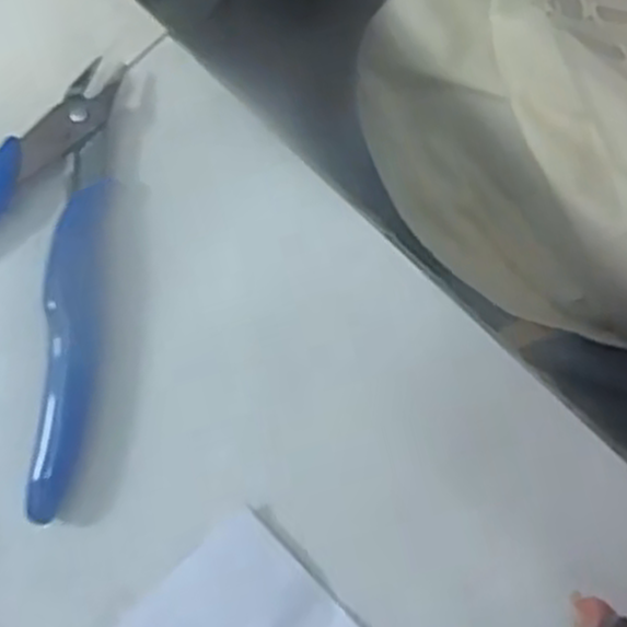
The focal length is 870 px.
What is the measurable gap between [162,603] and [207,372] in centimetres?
5.9

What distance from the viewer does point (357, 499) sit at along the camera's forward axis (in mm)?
235

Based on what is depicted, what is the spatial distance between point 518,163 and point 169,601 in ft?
0.821

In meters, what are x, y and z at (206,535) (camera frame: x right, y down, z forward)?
(-0.028, 0.056, 0.229)

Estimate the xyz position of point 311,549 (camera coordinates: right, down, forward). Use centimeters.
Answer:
(-0.1, 6.0, 23.1)

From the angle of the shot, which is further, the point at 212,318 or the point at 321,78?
the point at 321,78

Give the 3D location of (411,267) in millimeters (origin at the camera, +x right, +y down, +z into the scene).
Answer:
(27, -13, 245)

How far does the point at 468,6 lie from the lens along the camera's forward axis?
0.359 m

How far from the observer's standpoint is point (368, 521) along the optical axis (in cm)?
23.3

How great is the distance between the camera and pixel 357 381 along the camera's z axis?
242 mm

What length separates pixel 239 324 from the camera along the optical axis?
0.796ft

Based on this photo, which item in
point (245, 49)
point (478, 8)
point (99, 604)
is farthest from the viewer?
point (245, 49)

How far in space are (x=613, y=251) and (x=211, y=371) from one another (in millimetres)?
171

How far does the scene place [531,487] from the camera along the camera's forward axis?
23.6 cm

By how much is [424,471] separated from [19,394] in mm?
111

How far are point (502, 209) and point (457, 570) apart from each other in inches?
7.73

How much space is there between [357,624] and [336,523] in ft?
0.079

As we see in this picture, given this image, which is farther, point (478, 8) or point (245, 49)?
point (245, 49)

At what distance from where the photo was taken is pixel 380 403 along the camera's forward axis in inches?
9.49

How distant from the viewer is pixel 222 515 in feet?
0.760

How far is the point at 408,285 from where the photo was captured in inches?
9.63

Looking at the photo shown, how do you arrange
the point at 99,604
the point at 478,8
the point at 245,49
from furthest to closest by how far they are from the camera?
the point at 245,49
the point at 478,8
the point at 99,604
